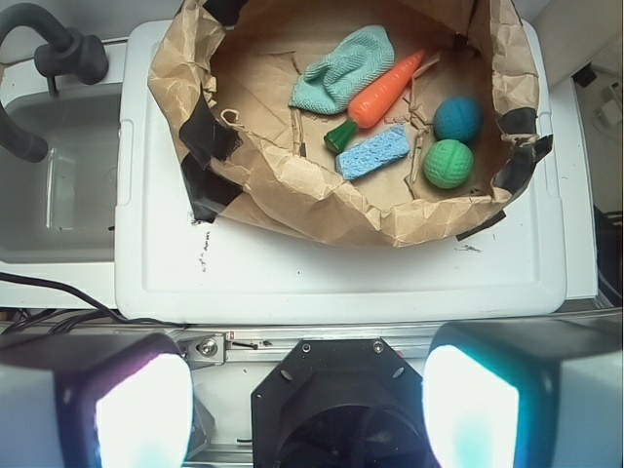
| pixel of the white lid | (x=341, y=278) |
